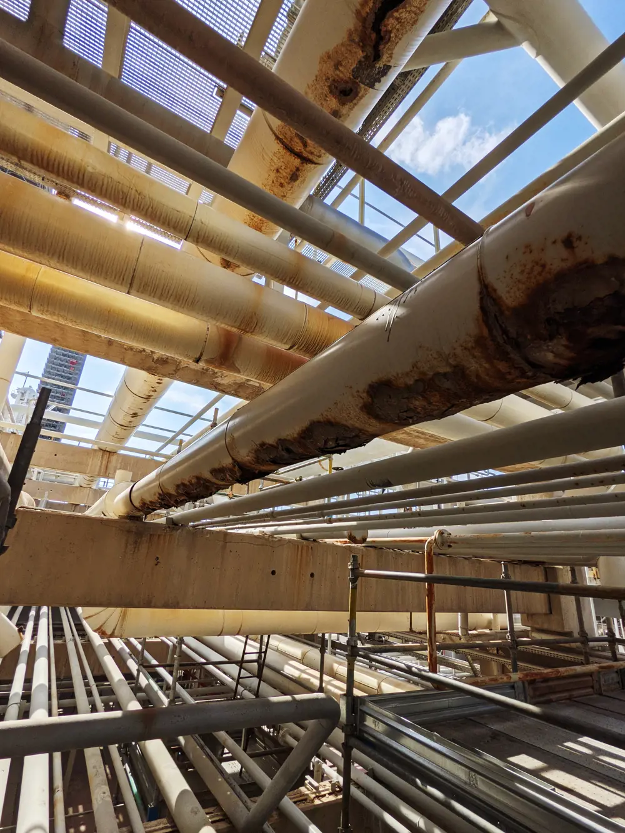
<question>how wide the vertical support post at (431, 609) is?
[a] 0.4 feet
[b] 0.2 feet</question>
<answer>[b]</answer>
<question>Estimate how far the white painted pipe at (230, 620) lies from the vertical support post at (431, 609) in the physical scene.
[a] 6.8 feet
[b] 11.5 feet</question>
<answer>[a]</answer>
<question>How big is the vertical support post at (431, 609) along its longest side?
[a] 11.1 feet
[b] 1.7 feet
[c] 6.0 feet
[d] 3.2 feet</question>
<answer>[d]</answer>
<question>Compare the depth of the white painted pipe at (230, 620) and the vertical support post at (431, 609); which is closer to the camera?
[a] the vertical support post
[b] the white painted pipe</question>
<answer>[a]</answer>
